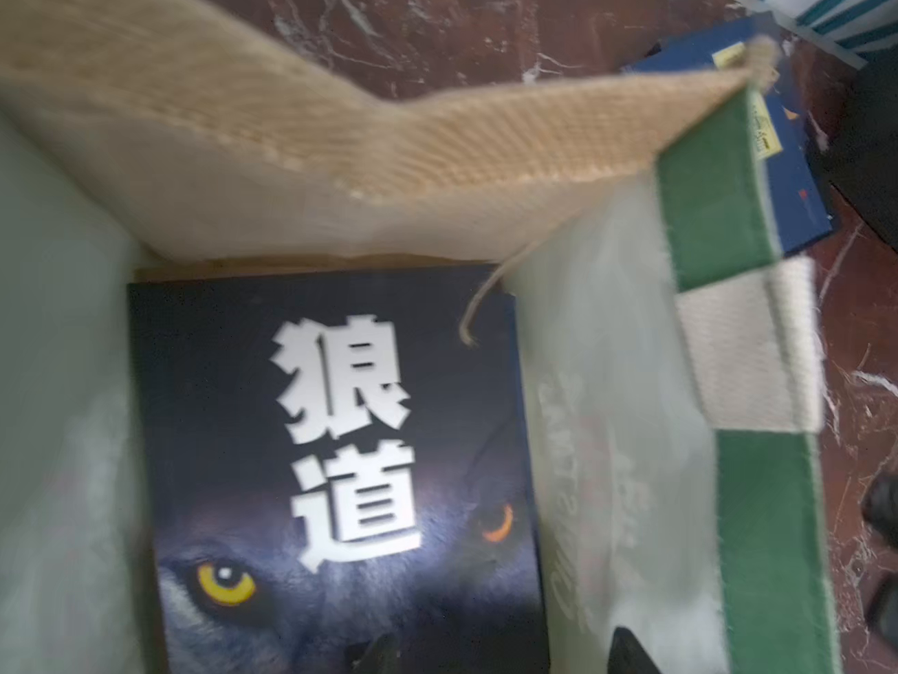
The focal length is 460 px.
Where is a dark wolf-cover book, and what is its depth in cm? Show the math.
Position in the image: (336, 432)
Edge pixels: (155, 555), (534, 516)
Size in the image = sqrt((534 - 155)^2 + (555 - 516)^2) = 381 px
Real size: about 14.8 cm
Depth = focal length * real size / size in the image = 460 * 14.8 / 381 = 17.9 cm
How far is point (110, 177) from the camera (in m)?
0.12
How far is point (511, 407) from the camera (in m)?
0.21
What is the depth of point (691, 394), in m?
0.14
